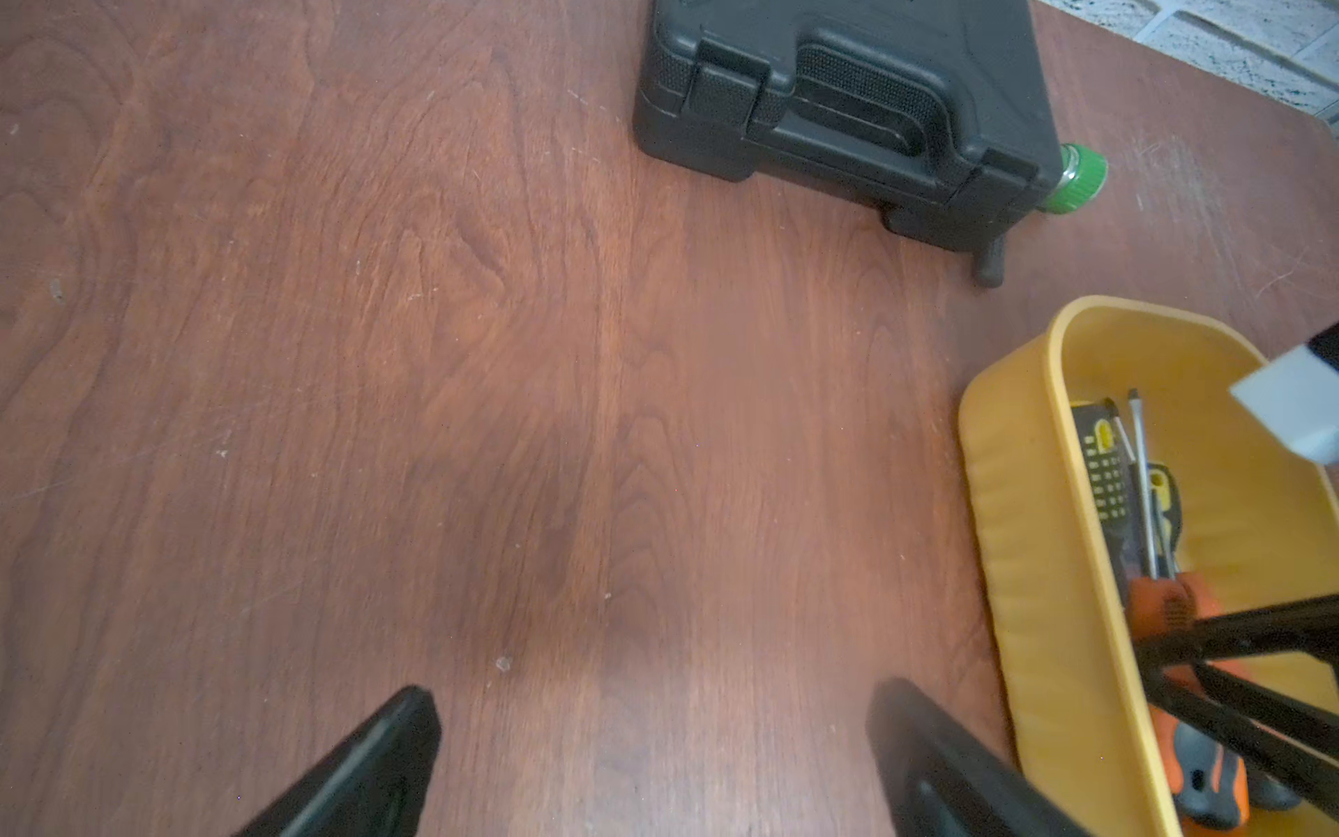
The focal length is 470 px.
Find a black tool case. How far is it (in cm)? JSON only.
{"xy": [886, 100], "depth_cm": 25.0}
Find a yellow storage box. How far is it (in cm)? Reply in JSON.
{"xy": [1081, 640], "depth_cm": 18.4}
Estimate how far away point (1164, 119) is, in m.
0.425
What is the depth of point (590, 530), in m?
0.200
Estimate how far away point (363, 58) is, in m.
0.238
